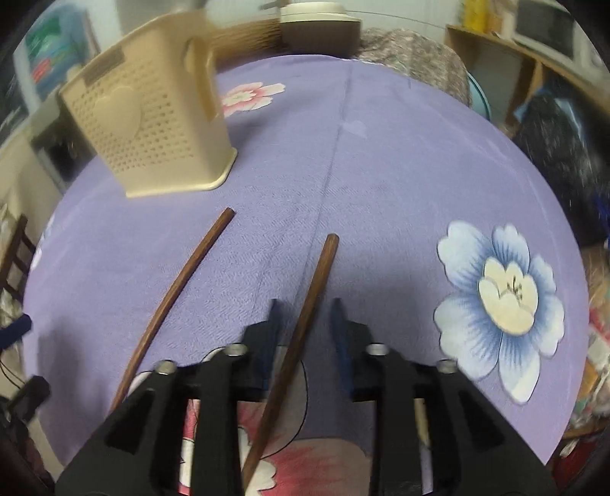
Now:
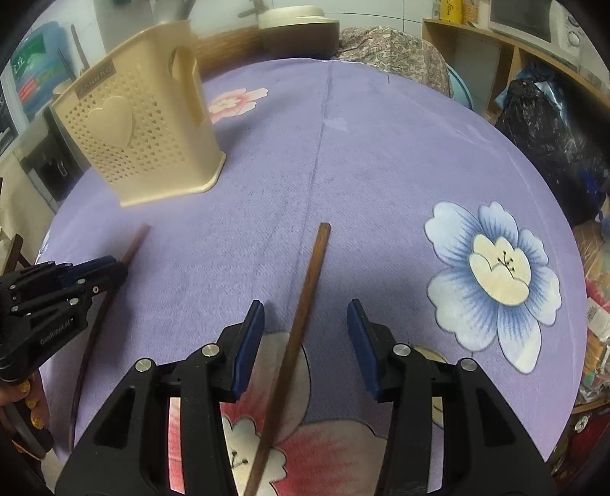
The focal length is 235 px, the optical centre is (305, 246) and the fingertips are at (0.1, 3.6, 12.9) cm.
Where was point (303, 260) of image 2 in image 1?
[309, 273]
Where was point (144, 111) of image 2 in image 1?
[153, 103]
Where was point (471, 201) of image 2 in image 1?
[486, 222]
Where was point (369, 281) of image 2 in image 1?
[375, 300]
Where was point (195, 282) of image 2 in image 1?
[196, 286]
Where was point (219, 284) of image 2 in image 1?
[222, 291]
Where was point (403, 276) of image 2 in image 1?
[410, 297]
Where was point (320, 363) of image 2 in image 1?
[318, 380]
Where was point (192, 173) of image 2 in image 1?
[200, 170]
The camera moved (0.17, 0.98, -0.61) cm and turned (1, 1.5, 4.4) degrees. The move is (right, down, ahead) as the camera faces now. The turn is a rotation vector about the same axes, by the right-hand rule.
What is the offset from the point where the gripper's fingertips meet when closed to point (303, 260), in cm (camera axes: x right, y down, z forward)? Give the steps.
In image 1: (309, 273)
Lens distortion: small
With the camera's turn undone = (309, 273) rotated by (-1, -1.5, -4.4) degrees = (305, 277)
Shift in y = 277 - 260 = 17 px
Pixels from centre = 277 - 246 = 31 px
Depth = (focal length * move down - pixels from centre * move ahead) / shift = (235 * 0.98 - 31 * (-0.61)) / 17 = (230.3 - (-18.91)) / 17 = 249.21 / 17 = 14.7 cm
Right of the camera = (x - centre x) * depth / focal length = (303 - 305) * 14.7 / 235 = -0.1 cm
Down from the camera = (y - centre y) * depth / focal length = (260 - 246) * 14.7 / 235 = 0.9 cm
Offset = (right, down, depth) - fingertips = (-0.1, 0.9, 14.7) - (0.1, 3.6, 12.9) = (-0.2, -2.7, 1.8) cm
Between the fingers? no
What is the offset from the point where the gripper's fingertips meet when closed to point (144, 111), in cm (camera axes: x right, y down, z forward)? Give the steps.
In image 1: (153, 103)
Lens distortion: too large to triangulate
Depth ≈ 12.2 cm
Right of the camera ≈ -12.0 cm
Down from the camera ≈ -10.0 cm
Offset = (right, down, depth) - fingertips = (-12.0, -10.0, 12.2) - (0.1, 3.6, 12.9) = (-12.1, -13.6, -0.7) cm
Between the fingers? no
